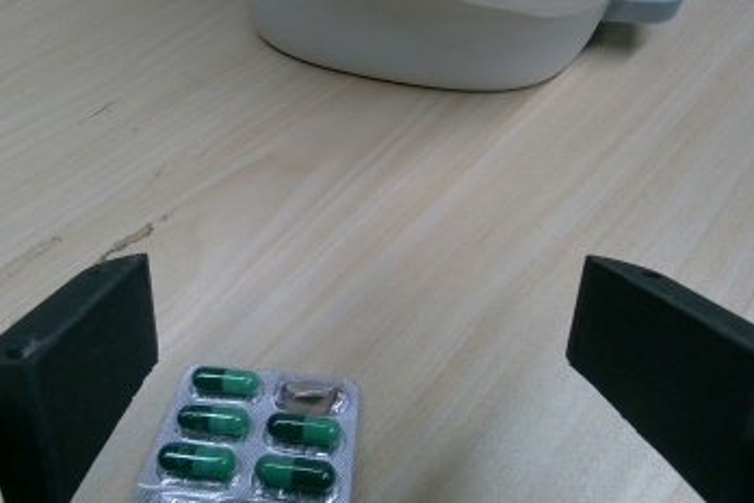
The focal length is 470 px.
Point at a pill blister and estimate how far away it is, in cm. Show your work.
Pixel: (254, 443)
Edge pixels: (159, 434), (354, 434)
Span in the image = 354 - 159 = 195 px
True span: about 5.6 cm
Depth = focal length * true span / span in the image = 470 * 5.6 / 195 = 13.5 cm
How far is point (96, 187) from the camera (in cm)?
20.2
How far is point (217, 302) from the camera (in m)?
0.17
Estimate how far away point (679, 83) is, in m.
0.22
